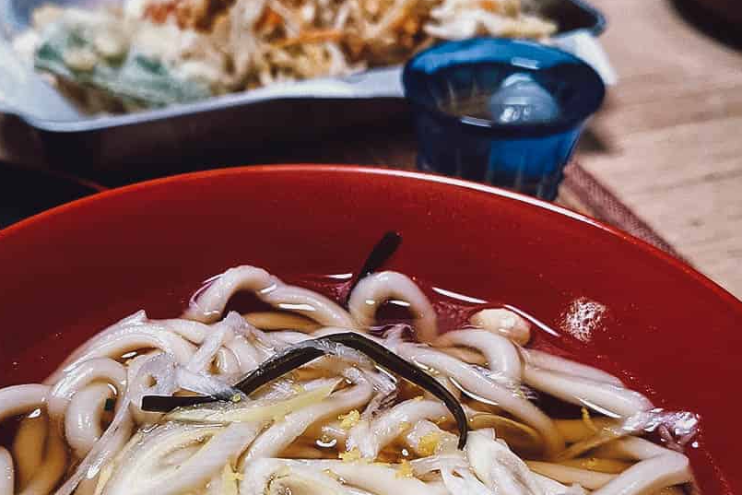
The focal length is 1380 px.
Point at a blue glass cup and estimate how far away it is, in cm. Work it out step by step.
Position in the image: (500, 111)
Endpoints: (409, 101), (587, 119)
Size in pixels = √((587 − 409)² + (119 − 101)²) = 179 px
Actual size ≈ 6.7 cm
Distance from the camera = focal length × actual size ÷ size in pixels = 1380 × 6.7 ÷ 179 = 51.7 cm
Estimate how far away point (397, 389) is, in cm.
42.5
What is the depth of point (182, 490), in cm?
38.7
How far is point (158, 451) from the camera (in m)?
0.394
